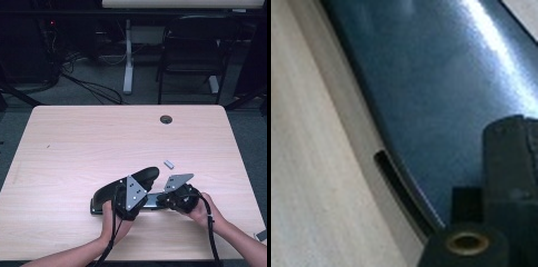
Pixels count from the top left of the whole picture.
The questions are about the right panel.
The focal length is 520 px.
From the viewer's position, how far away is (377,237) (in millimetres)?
127

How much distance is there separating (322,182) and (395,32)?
43mm

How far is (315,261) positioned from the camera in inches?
4.97

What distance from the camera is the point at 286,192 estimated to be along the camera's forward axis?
0.133 meters

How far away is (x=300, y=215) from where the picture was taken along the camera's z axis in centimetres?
13.1

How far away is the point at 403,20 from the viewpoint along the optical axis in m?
0.139

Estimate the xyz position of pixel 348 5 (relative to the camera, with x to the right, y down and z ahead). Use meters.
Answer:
(-0.014, -0.034, 0.143)

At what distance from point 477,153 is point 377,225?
3.7 centimetres

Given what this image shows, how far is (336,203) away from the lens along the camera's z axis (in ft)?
0.431

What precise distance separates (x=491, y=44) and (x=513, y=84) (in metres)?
0.018

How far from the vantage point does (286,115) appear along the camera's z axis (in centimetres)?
14.2

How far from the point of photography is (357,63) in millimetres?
137

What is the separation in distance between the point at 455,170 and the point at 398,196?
0.029m

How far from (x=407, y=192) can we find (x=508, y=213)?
46 mm

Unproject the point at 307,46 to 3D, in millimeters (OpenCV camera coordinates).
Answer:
(-26, -24, 149)

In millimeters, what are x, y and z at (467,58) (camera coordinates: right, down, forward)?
(16, -19, 130)

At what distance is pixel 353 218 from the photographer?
129 millimetres

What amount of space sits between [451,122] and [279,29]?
66mm
